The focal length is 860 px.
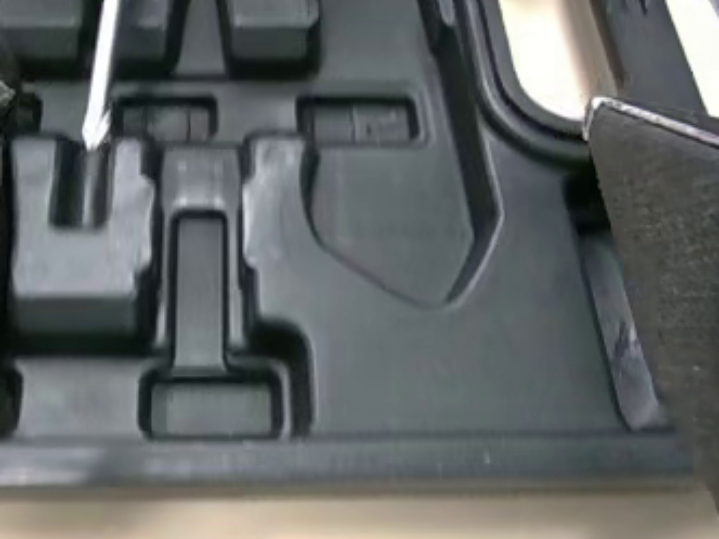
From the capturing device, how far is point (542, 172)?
0.18 meters

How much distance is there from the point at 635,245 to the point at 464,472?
5.8 cm

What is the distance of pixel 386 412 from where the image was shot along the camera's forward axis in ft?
0.48

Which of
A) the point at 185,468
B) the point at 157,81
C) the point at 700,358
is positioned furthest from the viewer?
the point at 157,81

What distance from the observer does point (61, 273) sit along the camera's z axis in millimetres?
154

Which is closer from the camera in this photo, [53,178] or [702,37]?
[53,178]

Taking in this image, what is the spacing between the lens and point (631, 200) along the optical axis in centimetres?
9.7

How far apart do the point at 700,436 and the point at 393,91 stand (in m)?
0.13

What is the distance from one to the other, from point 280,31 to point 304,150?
32 millimetres

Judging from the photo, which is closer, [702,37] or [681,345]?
[681,345]

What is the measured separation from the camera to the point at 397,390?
15.0cm

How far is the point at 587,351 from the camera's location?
15.8 centimetres

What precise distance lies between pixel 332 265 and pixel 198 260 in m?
0.03

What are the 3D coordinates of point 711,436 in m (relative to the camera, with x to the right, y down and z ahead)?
(0.032, 0.015, 0.085)

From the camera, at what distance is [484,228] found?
17.4cm

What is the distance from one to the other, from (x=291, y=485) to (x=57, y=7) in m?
0.12

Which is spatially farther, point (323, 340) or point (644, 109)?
point (323, 340)

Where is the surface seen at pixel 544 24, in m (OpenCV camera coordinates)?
(0.047, -0.064, 0.222)

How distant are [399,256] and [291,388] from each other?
3.5 centimetres

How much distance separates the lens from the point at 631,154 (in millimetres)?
97

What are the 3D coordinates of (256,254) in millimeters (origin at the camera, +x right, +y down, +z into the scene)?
(-20, -3, 163)

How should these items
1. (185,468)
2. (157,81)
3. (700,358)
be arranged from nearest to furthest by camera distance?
(700,358) → (185,468) → (157,81)

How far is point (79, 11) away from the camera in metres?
0.18
